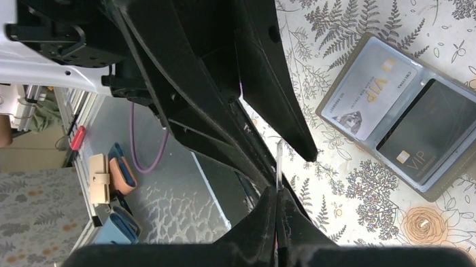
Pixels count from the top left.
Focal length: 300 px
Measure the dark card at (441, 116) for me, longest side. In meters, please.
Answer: 0.085 meters
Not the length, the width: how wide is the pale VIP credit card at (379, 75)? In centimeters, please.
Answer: 5.7 centimeters
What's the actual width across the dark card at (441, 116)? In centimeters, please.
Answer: 5.5 centimeters
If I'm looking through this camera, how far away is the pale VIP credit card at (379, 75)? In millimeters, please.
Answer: 295 millimeters
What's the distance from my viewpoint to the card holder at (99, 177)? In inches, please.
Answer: 24.4 inches
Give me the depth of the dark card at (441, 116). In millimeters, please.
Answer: 267 millimeters
